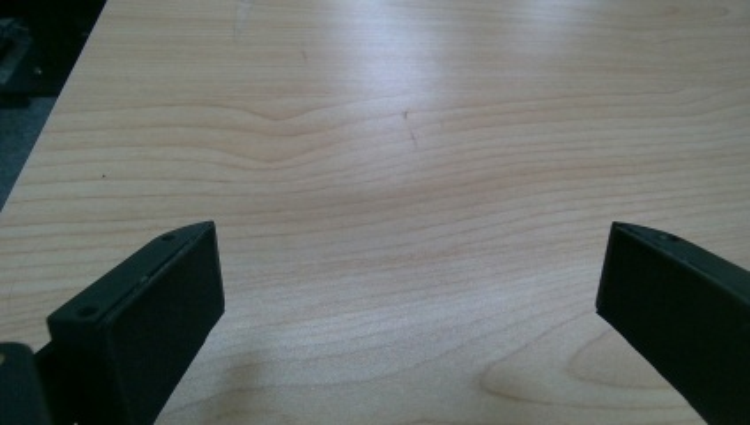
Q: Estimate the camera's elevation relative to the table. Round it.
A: Approximately 11 centimetres
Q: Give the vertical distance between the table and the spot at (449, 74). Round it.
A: Approximately 0 centimetres
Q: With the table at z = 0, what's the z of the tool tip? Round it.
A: Approximately 2 centimetres
